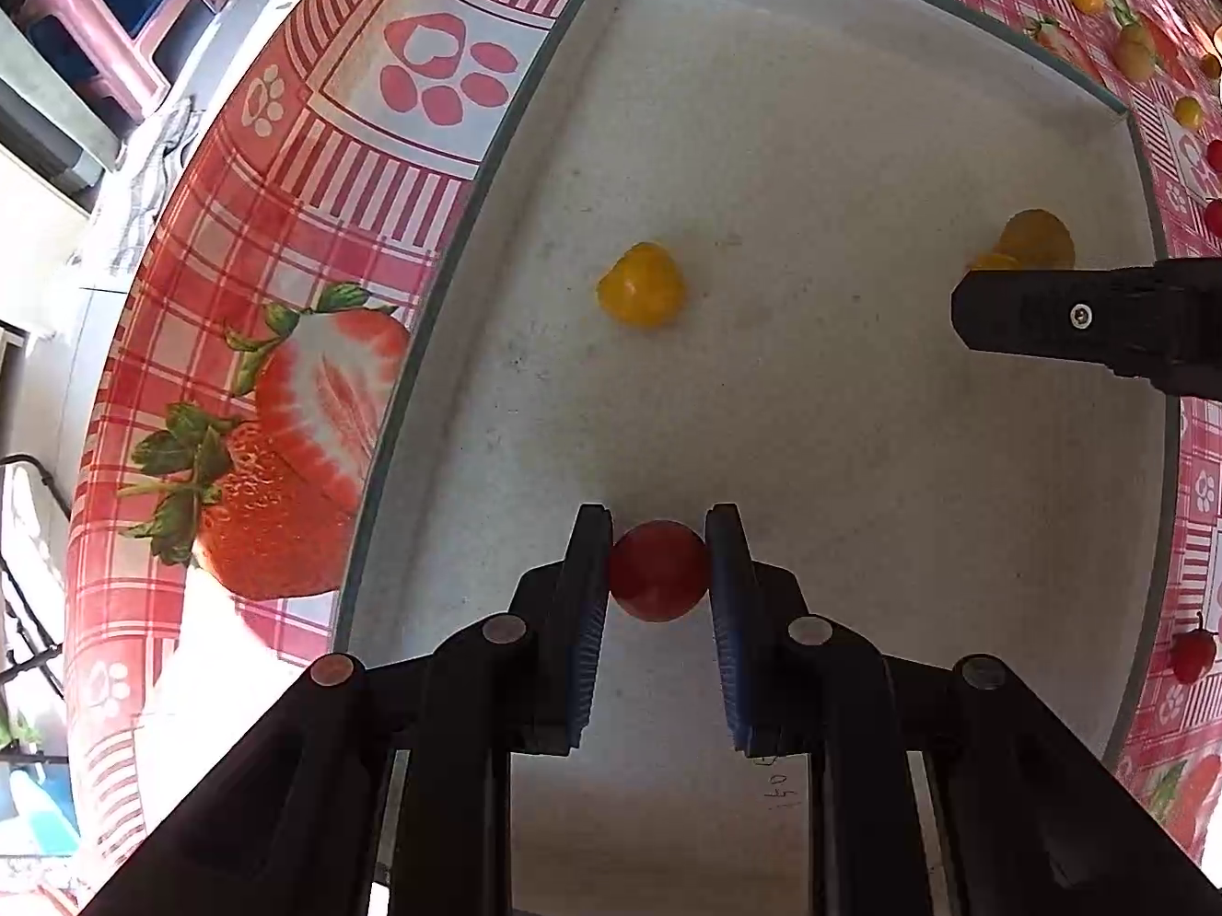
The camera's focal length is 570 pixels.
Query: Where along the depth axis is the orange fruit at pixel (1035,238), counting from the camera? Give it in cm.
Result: 14.2 centimetres
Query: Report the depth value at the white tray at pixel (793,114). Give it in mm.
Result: 166 millimetres
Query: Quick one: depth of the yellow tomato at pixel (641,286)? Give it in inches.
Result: 5.1 inches
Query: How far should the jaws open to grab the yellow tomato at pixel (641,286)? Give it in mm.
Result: 20 millimetres
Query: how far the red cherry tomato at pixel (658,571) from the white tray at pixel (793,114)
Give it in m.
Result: 0.143 metres
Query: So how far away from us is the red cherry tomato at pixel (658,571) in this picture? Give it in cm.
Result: 11.1 centimetres
